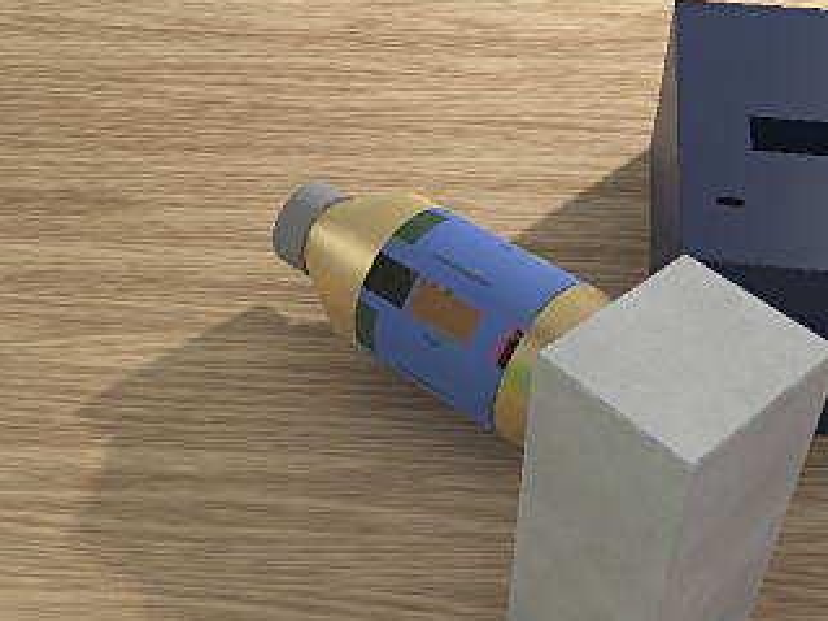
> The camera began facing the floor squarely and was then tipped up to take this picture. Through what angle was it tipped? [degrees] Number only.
47
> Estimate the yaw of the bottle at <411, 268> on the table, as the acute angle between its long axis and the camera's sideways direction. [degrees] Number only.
41
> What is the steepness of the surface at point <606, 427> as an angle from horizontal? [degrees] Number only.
89
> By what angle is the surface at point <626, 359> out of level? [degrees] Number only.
0
